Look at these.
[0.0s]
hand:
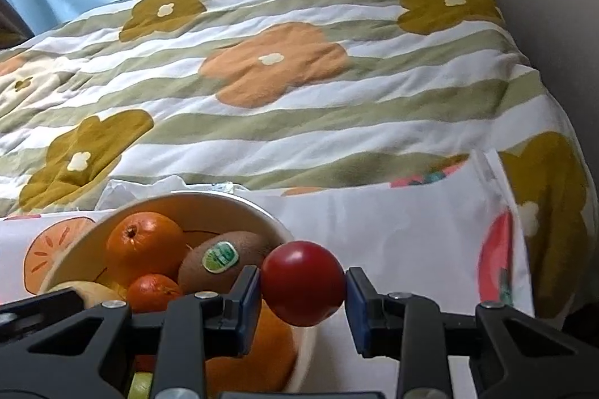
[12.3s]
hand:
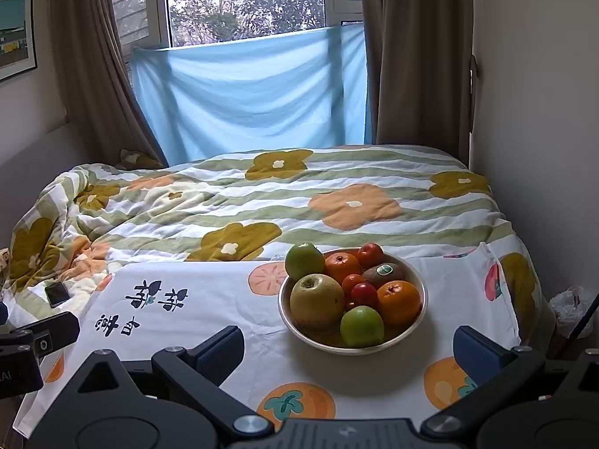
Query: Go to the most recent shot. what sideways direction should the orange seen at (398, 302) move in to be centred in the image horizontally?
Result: left
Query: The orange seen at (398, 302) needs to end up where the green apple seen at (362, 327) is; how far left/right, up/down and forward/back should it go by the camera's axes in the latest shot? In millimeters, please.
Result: 46 left, 25 down and 24 back
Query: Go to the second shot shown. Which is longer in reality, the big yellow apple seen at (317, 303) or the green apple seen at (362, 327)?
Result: big yellow apple
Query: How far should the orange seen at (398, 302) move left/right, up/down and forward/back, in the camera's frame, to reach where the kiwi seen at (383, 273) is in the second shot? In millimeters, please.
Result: 13 left, 32 up and 55 forward
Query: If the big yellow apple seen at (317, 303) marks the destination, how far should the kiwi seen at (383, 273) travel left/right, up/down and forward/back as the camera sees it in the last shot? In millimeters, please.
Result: 86 left, 33 down and 57 back
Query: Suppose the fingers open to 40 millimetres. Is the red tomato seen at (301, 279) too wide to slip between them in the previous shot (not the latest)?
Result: no
